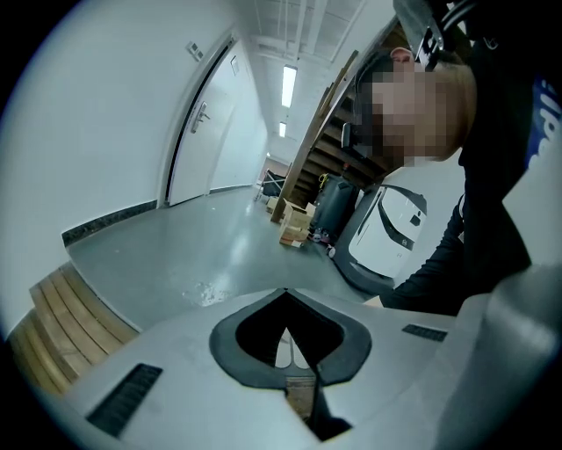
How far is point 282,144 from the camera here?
15.401 feet

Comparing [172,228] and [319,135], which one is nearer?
[172,228]

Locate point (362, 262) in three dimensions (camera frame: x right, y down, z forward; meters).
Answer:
(0.744, 0.369, 1.133)

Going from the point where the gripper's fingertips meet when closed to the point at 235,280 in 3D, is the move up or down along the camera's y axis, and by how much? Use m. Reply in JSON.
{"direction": "down", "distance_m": 0.301}

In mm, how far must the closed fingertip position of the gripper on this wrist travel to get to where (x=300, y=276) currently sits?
1042

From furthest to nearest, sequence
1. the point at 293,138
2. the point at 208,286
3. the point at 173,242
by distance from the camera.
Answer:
the point at 293,138
the point at 173,242
the point at 208,286

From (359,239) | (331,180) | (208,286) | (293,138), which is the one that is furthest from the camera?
(293,138)

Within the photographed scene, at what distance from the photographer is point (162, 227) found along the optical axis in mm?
866

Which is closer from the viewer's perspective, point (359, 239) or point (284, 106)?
point (359, 239)

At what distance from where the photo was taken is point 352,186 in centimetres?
179.1

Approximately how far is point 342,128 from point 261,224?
5.653ft

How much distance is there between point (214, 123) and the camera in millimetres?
1321

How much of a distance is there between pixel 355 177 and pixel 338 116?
3.784ft

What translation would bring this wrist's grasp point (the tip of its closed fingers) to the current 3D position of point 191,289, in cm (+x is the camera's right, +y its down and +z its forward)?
(-48.7, 28.9, 45.3)

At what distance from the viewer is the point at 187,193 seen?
4.762 ft

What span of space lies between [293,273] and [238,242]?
1.893 ft

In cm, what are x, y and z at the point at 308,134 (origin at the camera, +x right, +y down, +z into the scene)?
(35.3, -129.2, 169.3)

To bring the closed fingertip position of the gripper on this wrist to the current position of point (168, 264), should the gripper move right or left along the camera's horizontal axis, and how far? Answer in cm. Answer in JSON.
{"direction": "left", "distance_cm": 69.4}

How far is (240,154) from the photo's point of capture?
8.990ft

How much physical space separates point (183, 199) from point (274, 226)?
129.8 centimetres

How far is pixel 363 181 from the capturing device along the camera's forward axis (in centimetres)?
211.8

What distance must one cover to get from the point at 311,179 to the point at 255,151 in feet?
7.638

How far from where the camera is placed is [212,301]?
56.1 centimetres

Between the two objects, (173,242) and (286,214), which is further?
(286,214)

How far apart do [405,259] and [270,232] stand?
1.571 m

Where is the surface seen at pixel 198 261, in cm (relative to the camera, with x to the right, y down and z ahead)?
(-55.8, 24.7, 75.9)

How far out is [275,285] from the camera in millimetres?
861
